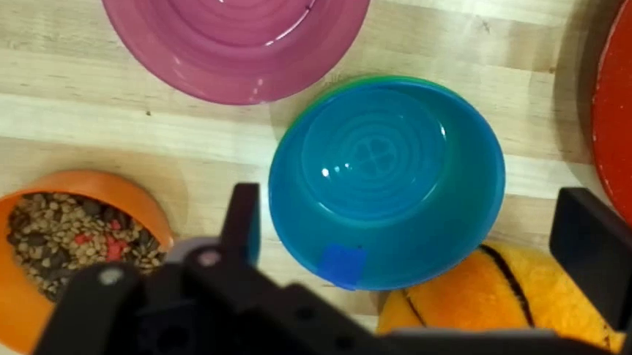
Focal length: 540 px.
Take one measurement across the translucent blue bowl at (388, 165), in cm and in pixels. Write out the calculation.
Actual size ~ 12.3 cm
Opposite edges: (269, 183), (504, 183)
Apparent size = 504 - 269 = 235 px
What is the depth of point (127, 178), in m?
0.324
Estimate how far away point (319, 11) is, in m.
0.285
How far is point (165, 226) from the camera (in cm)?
32.1
